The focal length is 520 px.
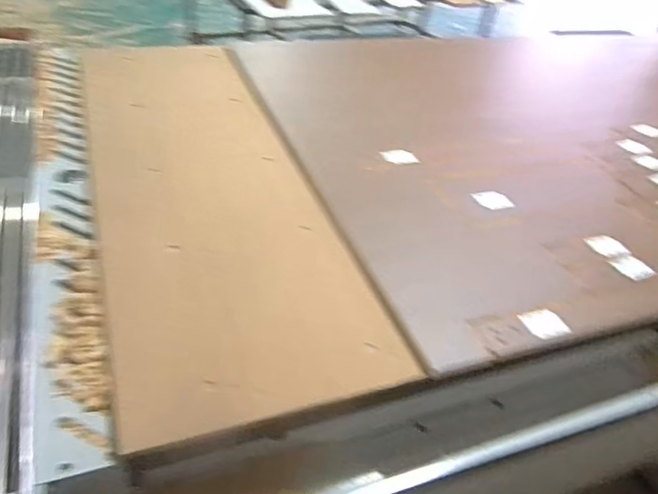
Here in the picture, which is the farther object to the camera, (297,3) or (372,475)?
(297,3)

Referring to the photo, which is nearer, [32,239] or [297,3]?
[32,239]

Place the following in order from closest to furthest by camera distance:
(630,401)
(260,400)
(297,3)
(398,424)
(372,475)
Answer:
(260,400), (372,475), (398,424), (630,401), (297,3)

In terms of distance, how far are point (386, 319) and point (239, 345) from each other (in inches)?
9.16

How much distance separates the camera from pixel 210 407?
0.678m

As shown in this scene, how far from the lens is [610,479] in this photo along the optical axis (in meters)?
1.624

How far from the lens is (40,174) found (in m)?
0.999

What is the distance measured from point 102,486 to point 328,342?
1.326 feet

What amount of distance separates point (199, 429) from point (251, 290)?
0.861ft

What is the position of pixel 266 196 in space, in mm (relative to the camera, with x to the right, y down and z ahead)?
(-127, -102, 1040)

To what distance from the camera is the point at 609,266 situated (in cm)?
100.6

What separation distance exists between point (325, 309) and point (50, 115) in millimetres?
822

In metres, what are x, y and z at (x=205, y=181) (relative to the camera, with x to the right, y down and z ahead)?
(-0.249, -0.132, 1.036)

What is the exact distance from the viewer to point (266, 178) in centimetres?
107.2

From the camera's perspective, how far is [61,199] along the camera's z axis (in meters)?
0.959

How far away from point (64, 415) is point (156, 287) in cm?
23.3

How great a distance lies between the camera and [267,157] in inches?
44.12

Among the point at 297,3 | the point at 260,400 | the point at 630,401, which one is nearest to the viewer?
the point at 260,400

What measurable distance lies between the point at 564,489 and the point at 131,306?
1.391 meters

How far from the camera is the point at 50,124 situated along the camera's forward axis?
1134 mm

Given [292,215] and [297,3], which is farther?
[297,3]

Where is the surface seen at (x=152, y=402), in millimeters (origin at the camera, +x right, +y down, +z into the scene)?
(-229, 202, 661)

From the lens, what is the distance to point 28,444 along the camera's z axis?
1.973ft
